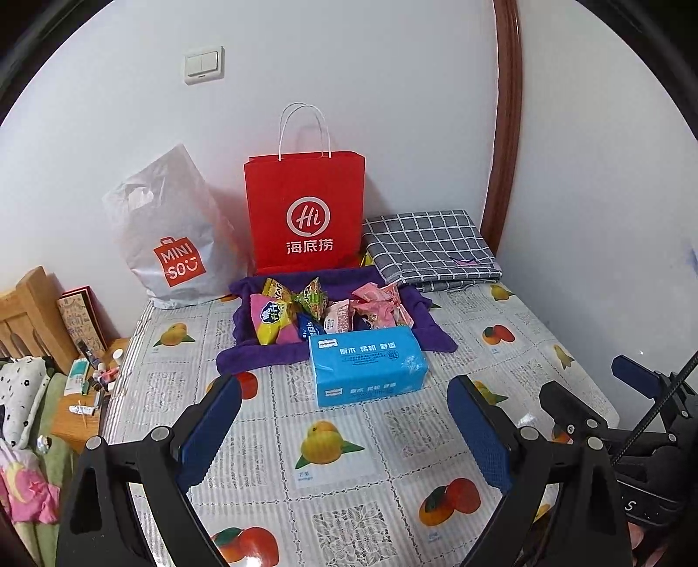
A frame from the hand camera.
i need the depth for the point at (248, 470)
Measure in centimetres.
~26.8 centimeters
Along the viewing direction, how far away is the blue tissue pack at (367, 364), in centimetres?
~34.3 centimeters
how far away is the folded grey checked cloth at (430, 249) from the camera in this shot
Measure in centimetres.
~62.5 centimeters
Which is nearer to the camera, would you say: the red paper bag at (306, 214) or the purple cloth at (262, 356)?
the purple cloth
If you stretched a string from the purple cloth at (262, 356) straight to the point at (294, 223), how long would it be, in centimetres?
~26.2 centimeters
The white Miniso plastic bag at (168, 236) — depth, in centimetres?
~40.2 centimeters
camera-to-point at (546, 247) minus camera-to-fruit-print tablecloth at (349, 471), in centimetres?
~30.1 centimeters
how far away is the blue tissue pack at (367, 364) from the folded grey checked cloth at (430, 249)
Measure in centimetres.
~39.6 centimeters
